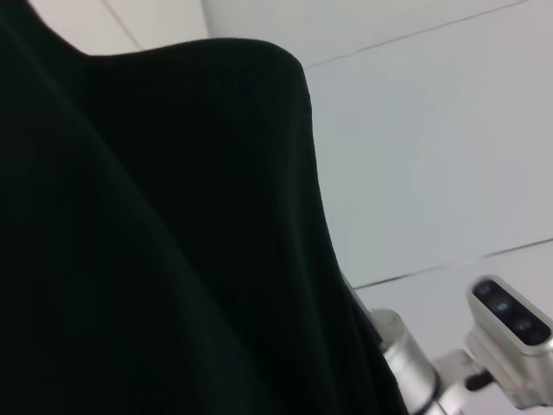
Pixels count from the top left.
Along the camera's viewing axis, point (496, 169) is 77.3 cm out.
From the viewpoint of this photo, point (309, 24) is 86.9 cm away.
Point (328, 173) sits 81.2 cm from the camera.
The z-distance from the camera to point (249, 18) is 89.1 cm.
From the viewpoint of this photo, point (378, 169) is 80.0 cm away.
